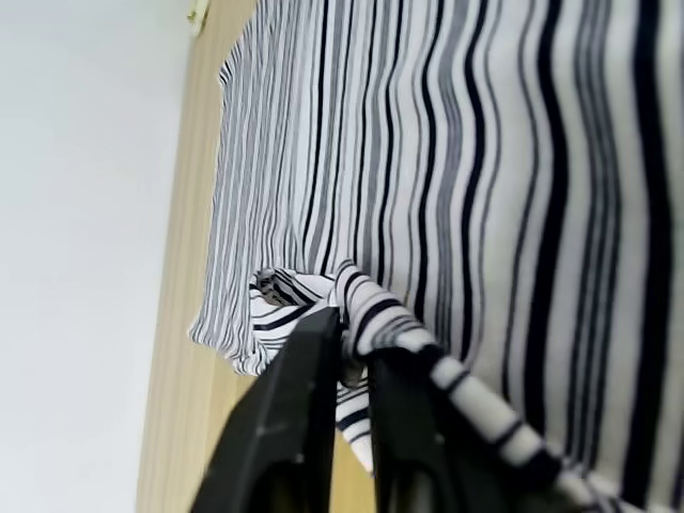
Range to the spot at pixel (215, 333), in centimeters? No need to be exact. Close to 31 cm.
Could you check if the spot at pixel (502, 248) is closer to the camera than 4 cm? No.
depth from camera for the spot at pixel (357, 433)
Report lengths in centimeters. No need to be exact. About 9 cm.
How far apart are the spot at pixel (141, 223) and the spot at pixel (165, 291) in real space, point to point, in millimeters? 162 mm
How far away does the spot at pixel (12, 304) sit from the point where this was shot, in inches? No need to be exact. 21 in or so.
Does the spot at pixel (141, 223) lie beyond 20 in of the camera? Yes.
